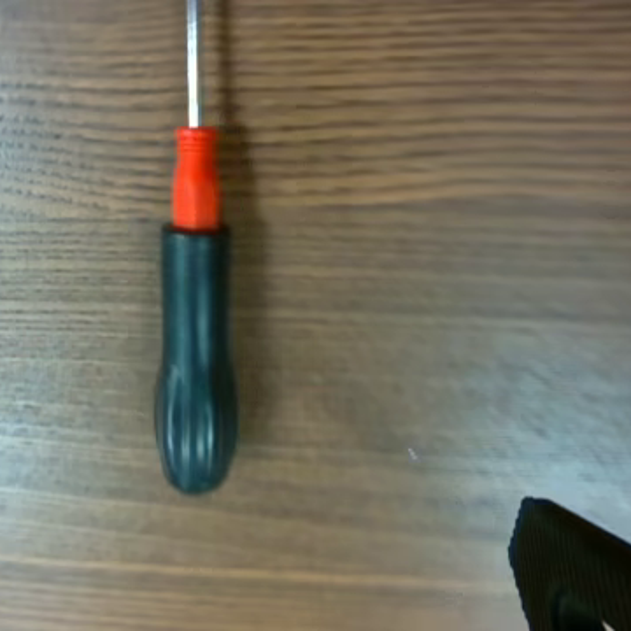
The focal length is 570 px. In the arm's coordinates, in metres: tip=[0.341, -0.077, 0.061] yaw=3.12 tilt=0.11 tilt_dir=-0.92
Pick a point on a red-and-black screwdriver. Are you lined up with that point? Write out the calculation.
Red-and-black screwdriver: pixel (195, 405)
Going straight down, the gripper lands at: (253, 352)
Offset right in the picture ≈ -0.015 m
Offset up in the picture ≈ -0.007 m
Picture right, in the arm's axes = (cos(yaw), sin(yaw)) = (cos(3.12), sin(3.12)) = (-1.000, 0.022)
Picture up, in the arm's axes = (-sin(yaw), cos(yaw)) = (-0.022, -1.000)
Move = offset right · picture right + offset up · picture up = -0.015 · (-1.000, 0.022) + (-0.007) · (-0.022, -1.000) = (0.015, 0.007) m
Target = tip + move = (0.341, -0.077) + (0.015, 0.007) = (0.356, -0.070) m
Distance to move = √(0.015² + 0.007²) = 0.017 m
Lined up (within 0.02 m)? 0.017 < 0.02, so yes
